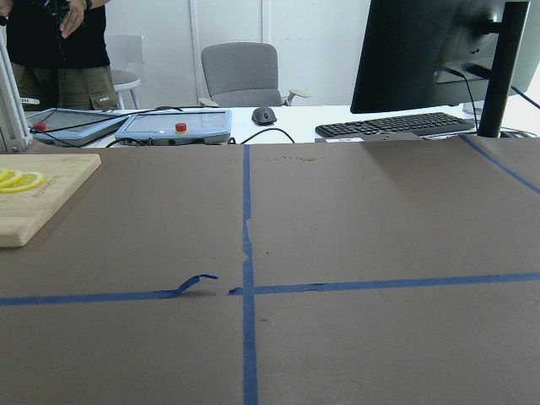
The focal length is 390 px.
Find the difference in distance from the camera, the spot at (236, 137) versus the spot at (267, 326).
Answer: 75.4 centimetres
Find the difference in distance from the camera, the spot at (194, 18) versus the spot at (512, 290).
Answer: 195.6 centimetres
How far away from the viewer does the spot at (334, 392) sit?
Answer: 26.1 centimetres
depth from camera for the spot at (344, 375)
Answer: 27.4 centimetres
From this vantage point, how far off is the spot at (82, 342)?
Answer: 30.0 centimetres
